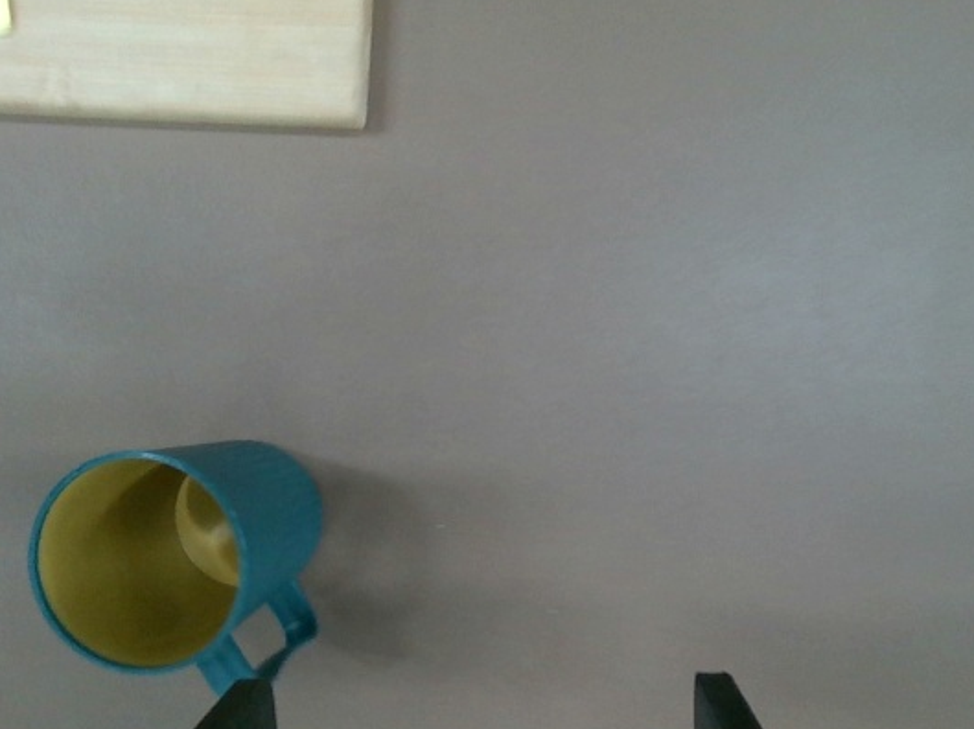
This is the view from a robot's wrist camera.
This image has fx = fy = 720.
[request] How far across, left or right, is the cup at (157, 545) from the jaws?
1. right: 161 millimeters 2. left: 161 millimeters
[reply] 2.
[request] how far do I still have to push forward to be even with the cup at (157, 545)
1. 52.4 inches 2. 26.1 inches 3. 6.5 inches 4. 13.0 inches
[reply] 3.
